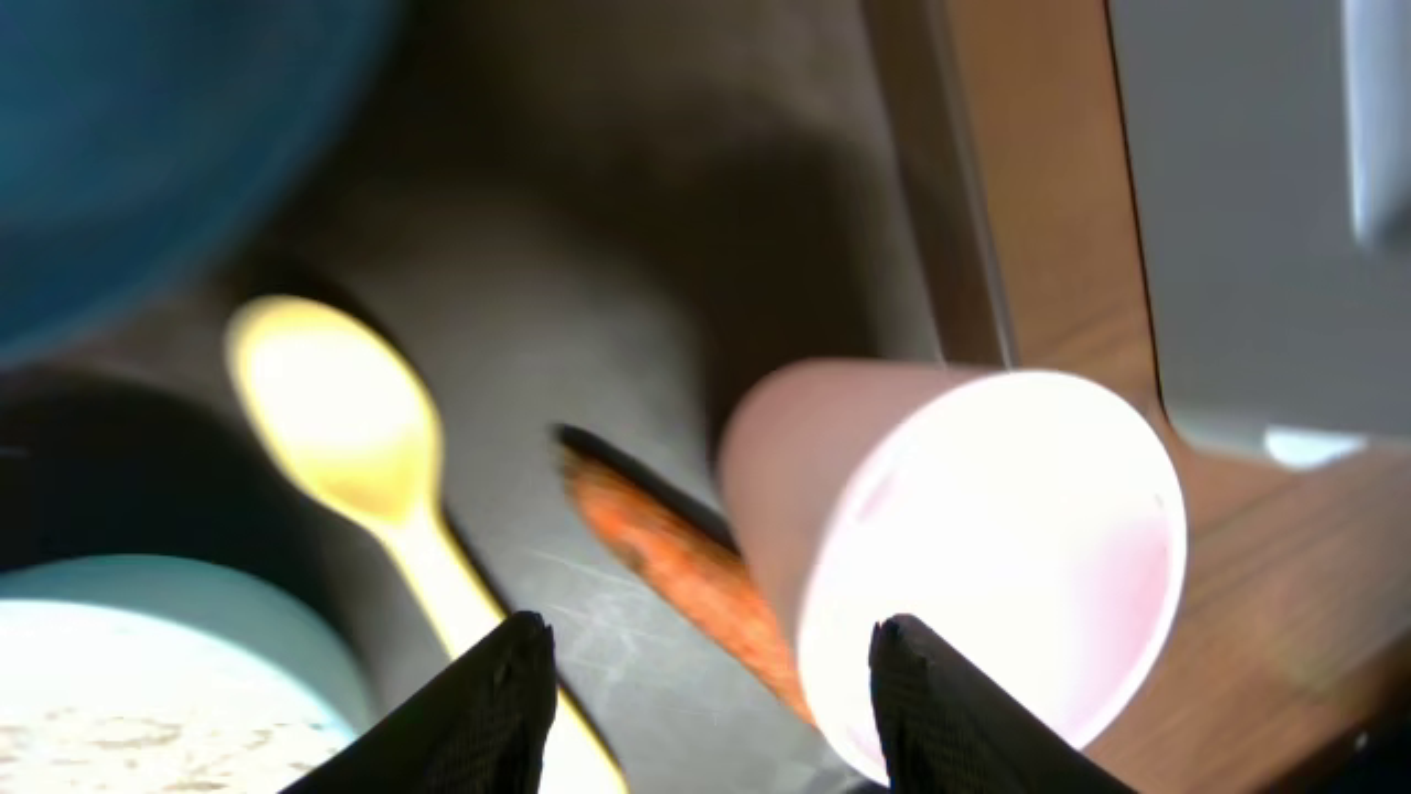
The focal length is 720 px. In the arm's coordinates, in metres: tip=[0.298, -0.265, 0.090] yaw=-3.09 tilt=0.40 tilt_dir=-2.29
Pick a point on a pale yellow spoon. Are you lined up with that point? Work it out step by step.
Pale yellow spoon: at (336, 400)
Where the gripper would land: (603, 472)
Gap right in the image ≈ -0.060 m
Gap up in the image ≈ 0.021 m
Image right, in the arm's axes = (cos(yaw), sin(yaw)) = (cos(-3.09), sin(-3.09)) = (-0.999, -0.052)
Image up, in the arm's axes = (-sin(yaw), cos(yaw)) = (0.052, -0.999)
Move = gap right × image right + gap up × image up = -0.060 × (-0.999, -0.052) + 0.021 × (0.052, -0.999) = (0.061, -0.018) m
Goal = tip + move = (0.298, -0.265) + (0.061, -0.018) = (0.359, -0.283) m
Distance to move = √(0.061² + (-0.018)²) = 0.064 m
Lined up (within 0.02 m)? 0.064 ≥ 0.02, so no
